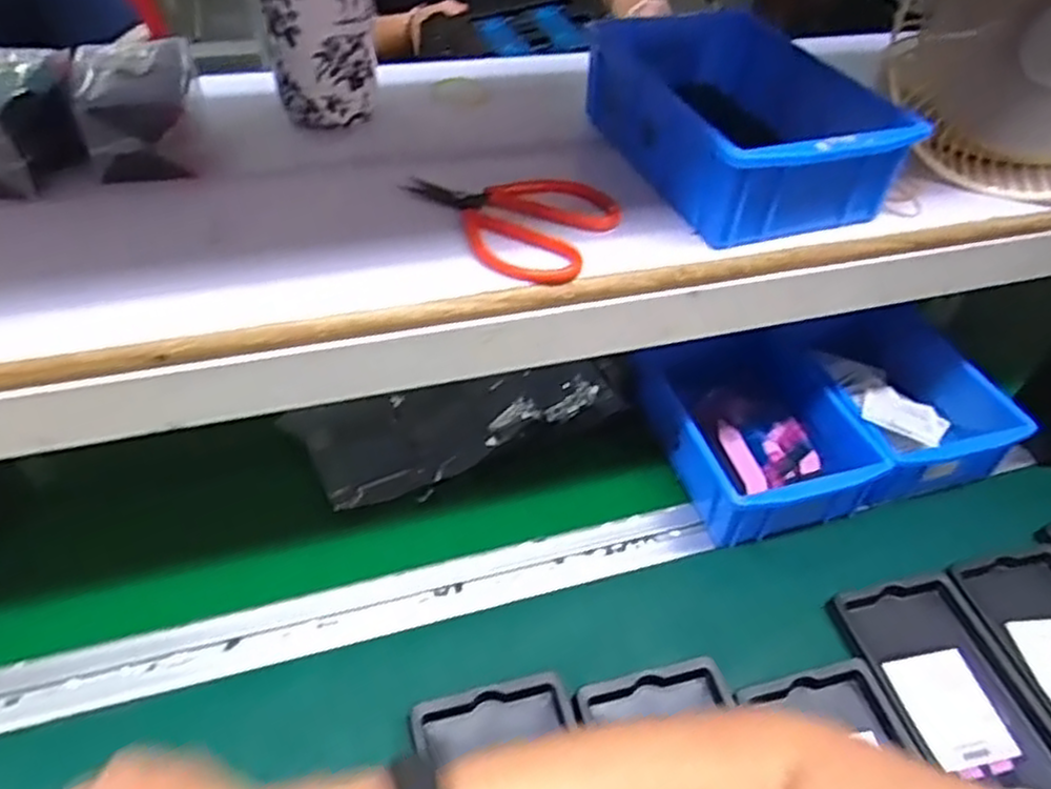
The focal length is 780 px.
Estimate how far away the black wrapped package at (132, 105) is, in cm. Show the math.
Edges: (138, 28), (138, 182)
Physical span ≈ 9.2 cm
Apparent span = 182 - 28 = 154 px
Depth = focal length · physical span / apparent span = 780 · 9.2 / 154 = 46.6 cm
